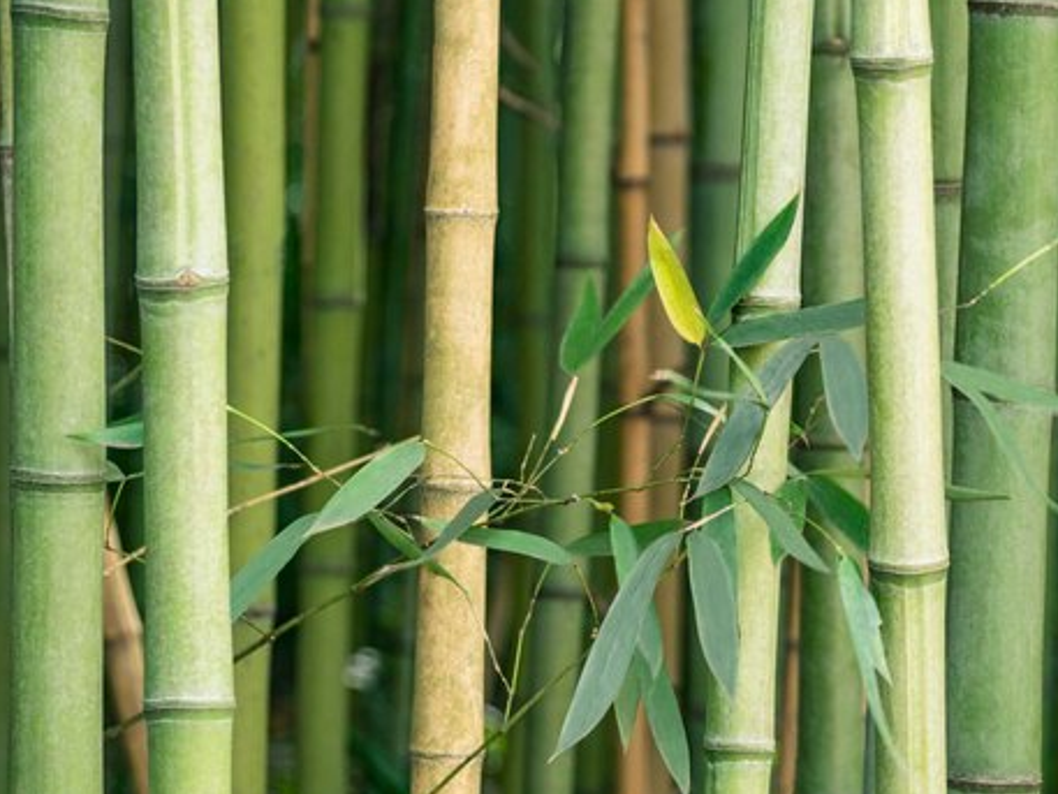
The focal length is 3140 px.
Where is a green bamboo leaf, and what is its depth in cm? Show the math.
Pixel: (614, 644)
Edges: (561, 753), (667, 533)
Apparent span = √((667 − 561)² + (753 − 533)²) = 244 px
Real span ≈ 11.5 cm
Depth = focal length × real span ÷ apparent span = 3140 × 11.5 ÷ 244 = 148.0 cm
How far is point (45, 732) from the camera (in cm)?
156.3
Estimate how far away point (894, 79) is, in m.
1.398
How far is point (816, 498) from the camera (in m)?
1.547
